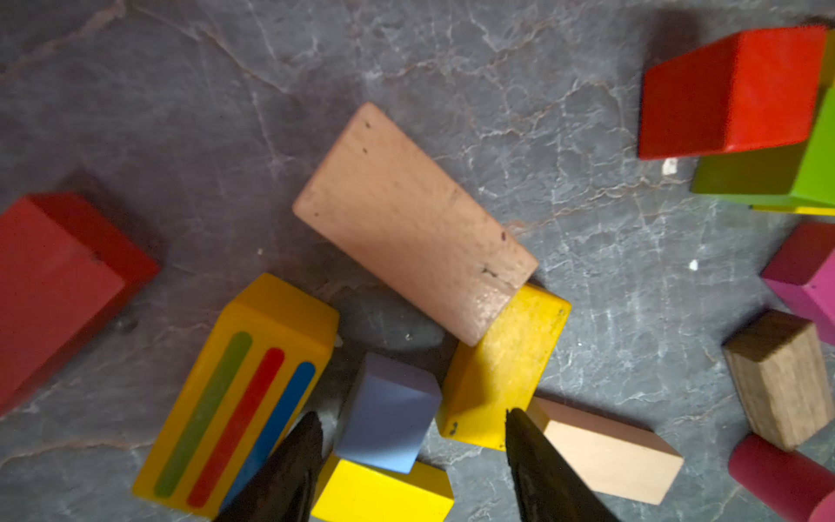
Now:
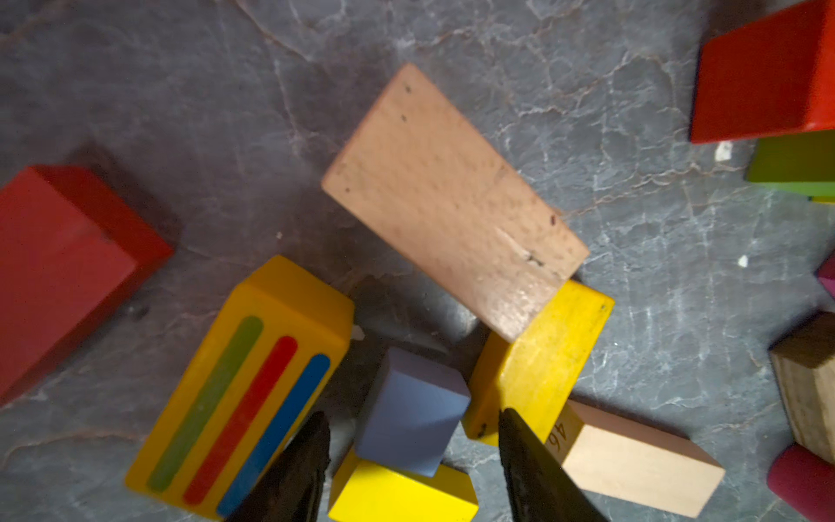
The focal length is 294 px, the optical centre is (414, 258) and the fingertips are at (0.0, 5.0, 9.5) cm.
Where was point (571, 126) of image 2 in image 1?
[529, 146]
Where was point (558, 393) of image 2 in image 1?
[523, 391]
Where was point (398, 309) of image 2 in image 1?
[374, 317]
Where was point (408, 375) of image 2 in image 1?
[383, 378]
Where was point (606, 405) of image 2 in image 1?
[573, 401]
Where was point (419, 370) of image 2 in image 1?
[393, 373]
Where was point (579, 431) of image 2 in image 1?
[546, 426]
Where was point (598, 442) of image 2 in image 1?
[563, 436]
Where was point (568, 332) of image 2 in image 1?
[530, 335]
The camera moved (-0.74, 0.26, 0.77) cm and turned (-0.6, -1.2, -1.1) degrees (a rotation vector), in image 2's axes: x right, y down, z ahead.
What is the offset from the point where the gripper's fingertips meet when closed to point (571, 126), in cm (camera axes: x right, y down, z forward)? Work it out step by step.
Match in image 1: (529, 146)
Lens distortion: small
With the camera's turn undone = (529, 146) rotated by (0.6, 1.2, 1.1) degrees = (539, 144)
Shift in x = 539 - 571 = -32 px
Pixels from centre = 539 - 414 = 125 px
Depth = (focal length * move right - pixels from centre * move ahead) / shift = (294 * (-0.74) - 125 * 0.77) / (-32) = (-217.56 - 96.25) / (-32) = -313.81 / (-32) = 9.8 cm
Right of the camera ~ 5.3 cm
Down from the camera ~ -4.2 cm
From the fingertips = (right, down, depth) - fingertips = (5.3, -4.2, 9.8) - (0.0, 5.0, 9.5) = (5.3, -9.2, 0.3) cm
Is that point where the fingertips would close? no
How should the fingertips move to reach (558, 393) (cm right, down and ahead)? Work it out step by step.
Match in image 1: (523, 391)
Lens distortion: small
With the camera's turn undone = (523, 391) rotated by (0.6, 1.2, 1.1) degrees = (527, 390)
Shift in x = 527 - 558 = -31 px
Pixels from centre = 527 - 414 = 113 px
Depth = (focal length * move right - pixels from centre * move ahead) / shift = (294 * (-0.74) - 113 * 0.77) / (-31) = (-217.56 - 87.01) / (-31) = -304.57 / (-31) = 9.8 cm
Right of the camera ~ 4.9 cm
Down from the camera ~ 4.2 cm
From the fingertips = (right, down, depth) - fingertips = (4.9, 4.2, 9.8) - (0.0, 5.0, 9.5) = (4.9, -0.8, 0.3) cm
Is that point where the fingertips would close? maybe
